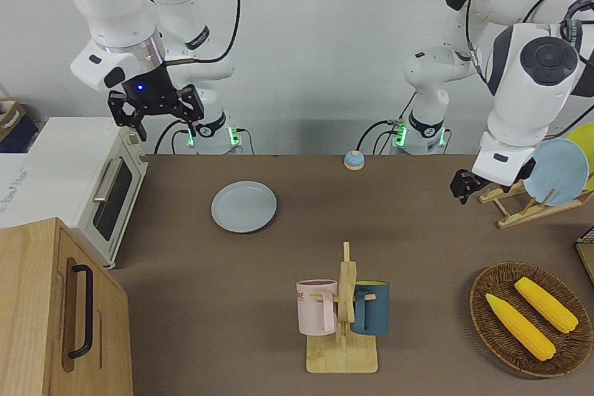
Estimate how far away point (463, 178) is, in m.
0.700
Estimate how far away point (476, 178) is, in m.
0.705
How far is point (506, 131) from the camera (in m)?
0.572
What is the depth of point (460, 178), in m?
0.707
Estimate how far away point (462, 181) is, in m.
0.702
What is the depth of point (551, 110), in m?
0.515
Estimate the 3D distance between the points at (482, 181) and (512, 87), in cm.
23.1
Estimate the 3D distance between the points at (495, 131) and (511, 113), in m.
0.052
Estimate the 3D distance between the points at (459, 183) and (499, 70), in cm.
21.4
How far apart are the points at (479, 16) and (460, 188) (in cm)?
45.6
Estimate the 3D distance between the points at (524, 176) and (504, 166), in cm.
18.1
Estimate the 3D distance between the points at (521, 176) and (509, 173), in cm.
18.1
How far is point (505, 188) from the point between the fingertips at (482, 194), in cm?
4.4
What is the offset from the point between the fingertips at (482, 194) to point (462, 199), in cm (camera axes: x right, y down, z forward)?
-4.9, 1.0, -2.1
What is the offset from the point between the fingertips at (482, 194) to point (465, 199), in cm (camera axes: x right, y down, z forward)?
-4.6, 1.1, -2.7
